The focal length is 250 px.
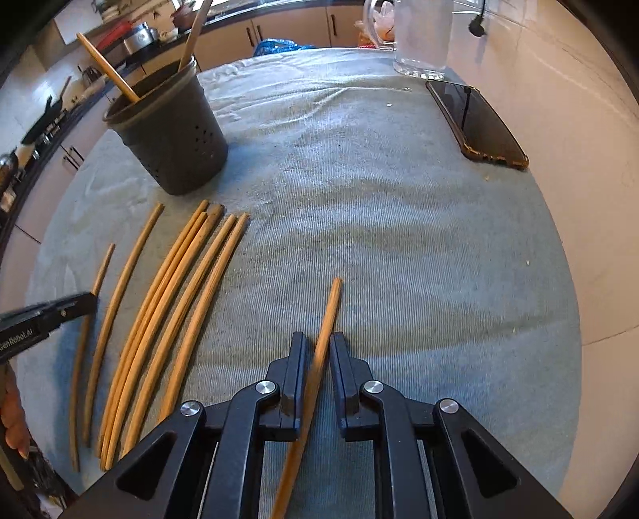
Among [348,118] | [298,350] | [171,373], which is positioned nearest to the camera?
[298,350]

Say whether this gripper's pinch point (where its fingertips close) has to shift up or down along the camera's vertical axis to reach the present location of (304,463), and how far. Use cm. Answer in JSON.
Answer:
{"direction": "down", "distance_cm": 6.2}

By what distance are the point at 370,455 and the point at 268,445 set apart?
0.054 m

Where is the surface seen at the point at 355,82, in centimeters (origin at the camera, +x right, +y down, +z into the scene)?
(4.9, -23.6, 22.7)

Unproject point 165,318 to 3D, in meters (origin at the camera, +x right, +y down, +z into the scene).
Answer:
(-0.101, 0.029, 0.142)

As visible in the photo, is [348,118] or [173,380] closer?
[173,380]

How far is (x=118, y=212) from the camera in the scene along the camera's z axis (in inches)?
7.51

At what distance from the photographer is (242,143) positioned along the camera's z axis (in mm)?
197

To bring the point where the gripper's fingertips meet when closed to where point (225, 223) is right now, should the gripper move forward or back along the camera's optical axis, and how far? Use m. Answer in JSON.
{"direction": "forward", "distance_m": 0.035}

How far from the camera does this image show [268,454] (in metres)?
0.105

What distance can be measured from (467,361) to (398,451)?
0.286 ft

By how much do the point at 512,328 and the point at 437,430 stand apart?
10.0 centimetres

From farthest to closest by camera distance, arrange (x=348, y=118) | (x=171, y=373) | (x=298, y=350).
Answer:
1. (x=348, y=118)
2. (x=171, y=373)
3. (x=298, y=350)

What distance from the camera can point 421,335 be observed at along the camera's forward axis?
0.121m

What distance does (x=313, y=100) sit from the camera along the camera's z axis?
0.214 metres

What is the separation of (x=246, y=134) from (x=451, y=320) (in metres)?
0.231

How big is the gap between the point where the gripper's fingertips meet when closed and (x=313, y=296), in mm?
26

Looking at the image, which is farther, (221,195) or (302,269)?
(221,195)

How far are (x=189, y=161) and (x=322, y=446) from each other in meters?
0.211

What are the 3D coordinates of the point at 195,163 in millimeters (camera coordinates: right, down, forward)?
(-95, -89, 163)

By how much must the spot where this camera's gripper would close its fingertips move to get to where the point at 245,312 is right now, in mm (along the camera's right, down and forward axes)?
(-42, -15, 8)

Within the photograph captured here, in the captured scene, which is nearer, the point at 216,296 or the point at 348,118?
the point at 216,296

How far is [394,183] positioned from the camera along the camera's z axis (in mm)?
161

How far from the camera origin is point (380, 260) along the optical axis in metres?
0.140

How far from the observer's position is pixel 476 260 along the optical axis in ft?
0.434

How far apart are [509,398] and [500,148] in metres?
0.212

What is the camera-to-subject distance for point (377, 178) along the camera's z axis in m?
0.163
